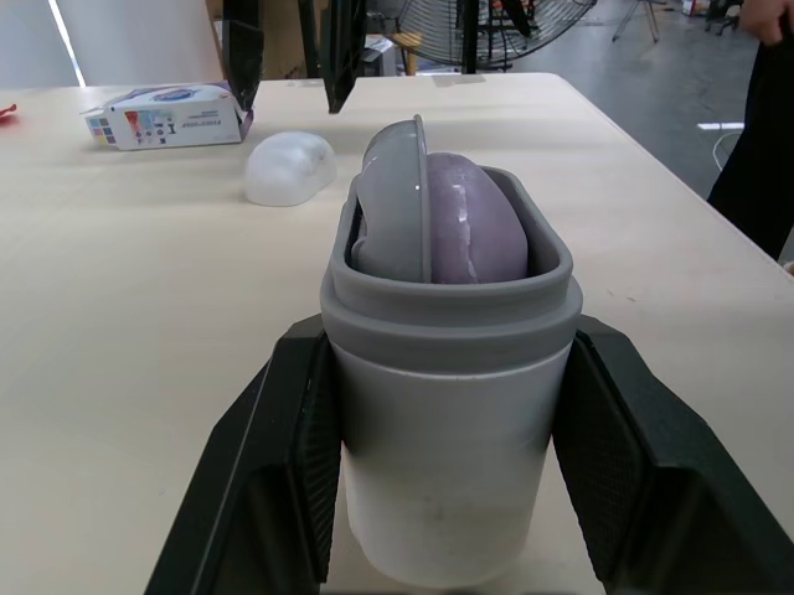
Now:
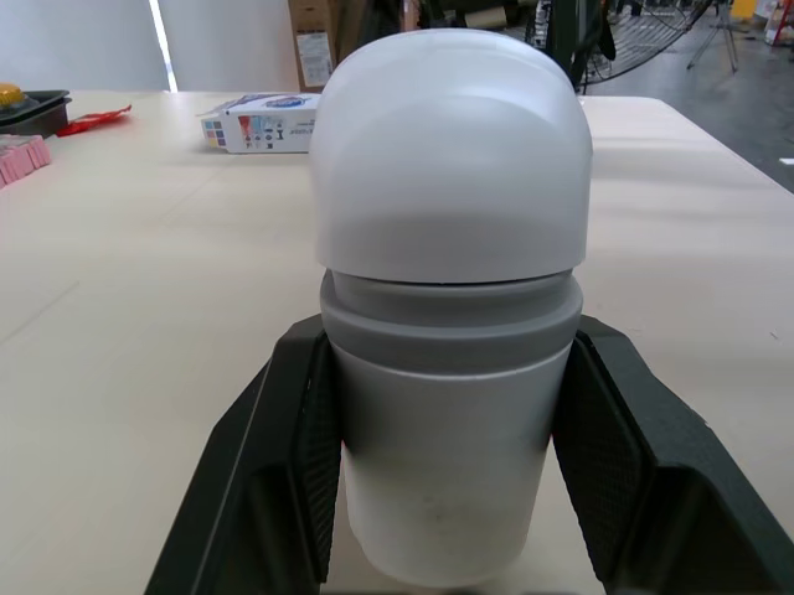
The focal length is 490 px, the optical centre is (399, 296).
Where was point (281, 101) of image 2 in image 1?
[169, 94]
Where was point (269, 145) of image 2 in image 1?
[162, 140]
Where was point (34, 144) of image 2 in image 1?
out of view
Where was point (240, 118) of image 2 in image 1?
[126, 114]
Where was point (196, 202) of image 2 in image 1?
[80, 204]
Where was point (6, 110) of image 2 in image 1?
out of view
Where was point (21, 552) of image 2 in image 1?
out of view
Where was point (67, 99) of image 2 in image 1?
out of view
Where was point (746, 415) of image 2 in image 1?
hidden
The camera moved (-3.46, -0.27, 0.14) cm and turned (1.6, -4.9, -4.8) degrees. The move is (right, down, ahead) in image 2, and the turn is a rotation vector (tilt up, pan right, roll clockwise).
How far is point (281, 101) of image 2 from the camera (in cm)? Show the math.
Match in image 1: (169, 94)
Lens distortion: small
With the camera's turn undone = (169, 94) rotated by (-1.6, 4.9, 4.8) degrees = (237, 100)
Parallax in x = 237 - 281 = -44 px
Pixels from centre = 237 - 399 = -162 px
Depth = (focal length · move right - pixels from centre · move ahead) / parallax = (490 · (-3.46) - (-162) · 0.14) / (-44) = (-1695.4 - (-22.68)) / (-44) = -1672.72 / (-44) = 38.0 cm
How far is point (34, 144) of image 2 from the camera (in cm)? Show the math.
Match in image 1: out of view, so can't triangulate
Depth ≈ 37.9 cm
